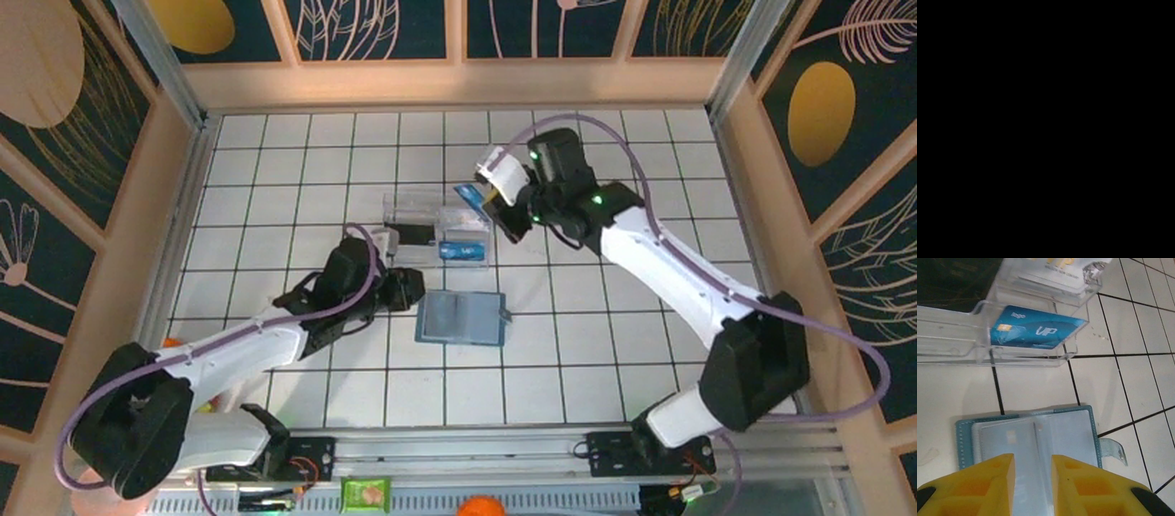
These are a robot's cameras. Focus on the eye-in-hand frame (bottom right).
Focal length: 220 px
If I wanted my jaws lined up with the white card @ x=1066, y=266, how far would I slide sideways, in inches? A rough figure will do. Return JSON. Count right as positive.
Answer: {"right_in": 1}
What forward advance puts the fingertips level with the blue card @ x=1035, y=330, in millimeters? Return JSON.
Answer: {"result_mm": 130}
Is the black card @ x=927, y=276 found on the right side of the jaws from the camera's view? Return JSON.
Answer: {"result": false}
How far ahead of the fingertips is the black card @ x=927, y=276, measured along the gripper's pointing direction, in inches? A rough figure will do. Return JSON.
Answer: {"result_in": 3}
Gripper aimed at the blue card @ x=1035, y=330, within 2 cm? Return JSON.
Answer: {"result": false}
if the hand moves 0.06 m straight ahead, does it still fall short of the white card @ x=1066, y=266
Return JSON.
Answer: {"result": true}
